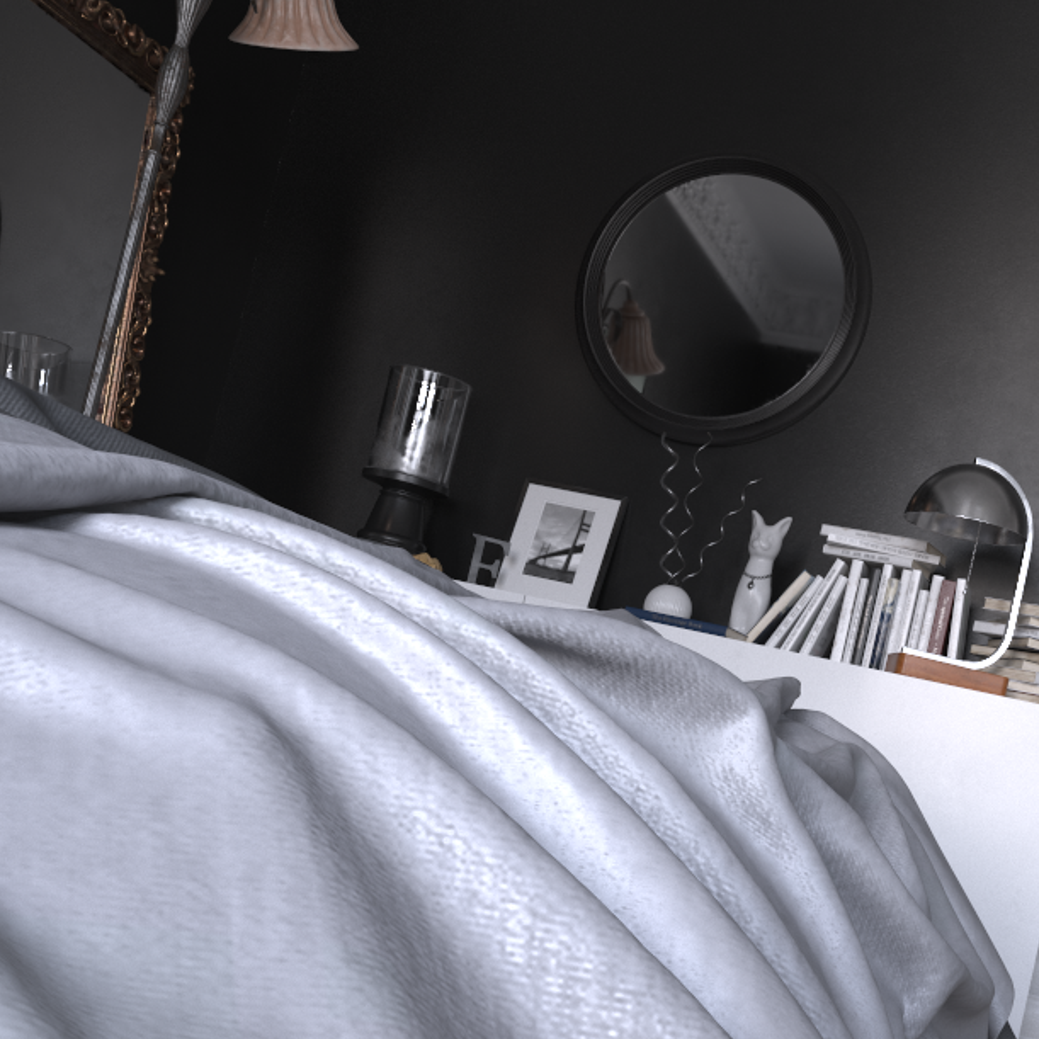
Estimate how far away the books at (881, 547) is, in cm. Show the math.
Endpoints: (825, 540), (943, 559)
Physical size: about 33.1 cm
Apparent size = sqrt((943 - 825)^2 + (559 - 540)^2) = 120 px
Focal length: about 1510 px
Distance from the camera = focal length * physical size / apparent size = 1510 * 33.1 / 120 = 416.5 cm
